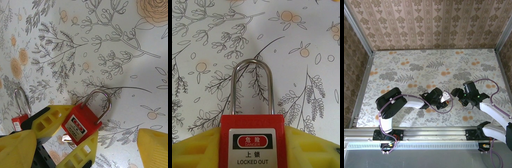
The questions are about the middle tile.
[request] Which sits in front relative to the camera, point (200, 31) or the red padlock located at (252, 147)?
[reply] The red padlock located at (252, 147) is closer.
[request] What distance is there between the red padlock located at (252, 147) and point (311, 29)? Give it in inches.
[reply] Around 4.5 inches, point to point.
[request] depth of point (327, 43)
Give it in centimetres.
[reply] I'd say 12.3 centimetres.
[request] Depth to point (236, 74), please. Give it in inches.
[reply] It's about 4.4 inches away.
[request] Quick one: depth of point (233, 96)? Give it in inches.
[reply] 4.1 inches.
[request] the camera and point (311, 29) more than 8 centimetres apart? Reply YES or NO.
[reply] YES.
